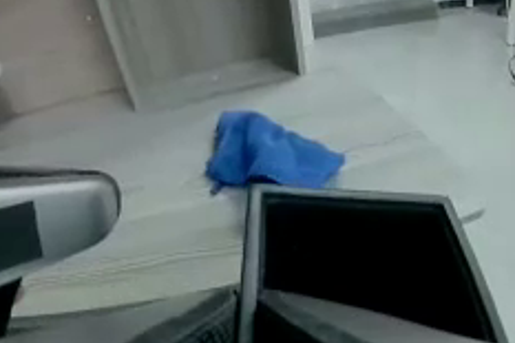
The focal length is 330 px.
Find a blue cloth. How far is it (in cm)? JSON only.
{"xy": [257, 149], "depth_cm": 28.4}
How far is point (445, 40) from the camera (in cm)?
236.4
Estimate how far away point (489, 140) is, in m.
1.32
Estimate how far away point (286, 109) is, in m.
0.41
